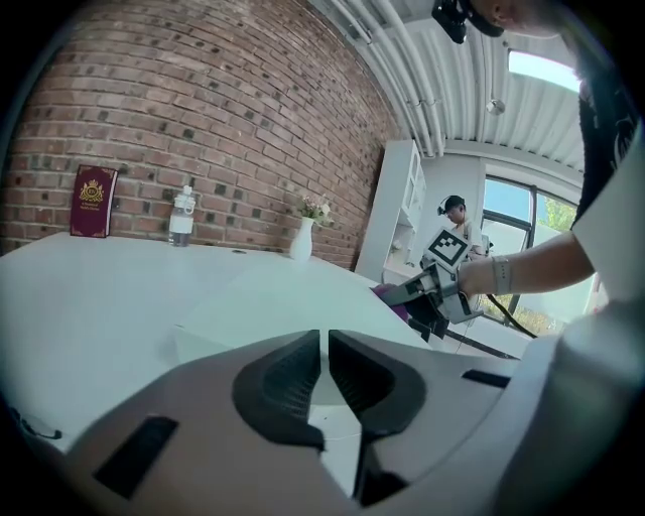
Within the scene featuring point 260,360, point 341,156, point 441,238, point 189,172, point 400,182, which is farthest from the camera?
point 400,182

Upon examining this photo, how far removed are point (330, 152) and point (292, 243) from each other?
0.65m

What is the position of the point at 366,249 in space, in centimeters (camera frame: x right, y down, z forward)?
(38.7, -6.7, 130.6)

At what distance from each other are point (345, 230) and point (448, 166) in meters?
2.18

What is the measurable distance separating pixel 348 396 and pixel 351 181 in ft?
4.04

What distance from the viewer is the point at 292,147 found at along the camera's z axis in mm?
679

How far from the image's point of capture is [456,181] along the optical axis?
1.69 metres

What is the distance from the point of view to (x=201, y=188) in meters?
0.47

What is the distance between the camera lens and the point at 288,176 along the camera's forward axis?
72.4 cm

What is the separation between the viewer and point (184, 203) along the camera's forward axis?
1.267 ft

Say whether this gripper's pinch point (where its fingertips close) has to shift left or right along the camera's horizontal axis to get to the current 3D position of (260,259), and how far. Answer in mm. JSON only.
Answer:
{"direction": "left", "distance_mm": 245}

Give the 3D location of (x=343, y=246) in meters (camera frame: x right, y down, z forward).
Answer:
(0.173, -0.088, 1.246)

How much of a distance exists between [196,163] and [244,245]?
0.40 meters

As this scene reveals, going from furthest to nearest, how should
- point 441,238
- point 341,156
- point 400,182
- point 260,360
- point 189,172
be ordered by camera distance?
1. point 400,182
2. point 341,156
3. point 189,172
4. point 441,238
5. point 260,360

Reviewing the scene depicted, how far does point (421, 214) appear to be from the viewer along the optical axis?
6.603ft

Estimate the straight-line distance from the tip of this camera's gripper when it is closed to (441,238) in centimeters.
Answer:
25.3

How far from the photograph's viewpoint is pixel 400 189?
3.698 ft

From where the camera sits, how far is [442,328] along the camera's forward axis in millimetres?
1011

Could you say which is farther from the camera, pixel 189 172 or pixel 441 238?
pixel 189 172

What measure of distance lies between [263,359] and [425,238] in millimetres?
2476

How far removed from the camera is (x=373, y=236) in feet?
4.16

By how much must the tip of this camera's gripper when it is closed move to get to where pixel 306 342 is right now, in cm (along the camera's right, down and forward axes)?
(-1.8, 0.1, -2.1)

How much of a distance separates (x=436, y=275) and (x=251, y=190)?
28.46 inches

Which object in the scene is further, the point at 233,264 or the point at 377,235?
the point at 377,235

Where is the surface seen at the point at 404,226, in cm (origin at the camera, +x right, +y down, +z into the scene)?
(98.5, -36.8, 167.6)

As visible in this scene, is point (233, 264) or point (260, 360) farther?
point (233, 264)

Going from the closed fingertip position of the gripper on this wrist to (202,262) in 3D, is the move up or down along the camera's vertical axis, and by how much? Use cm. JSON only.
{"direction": "up", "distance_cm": 3.8}
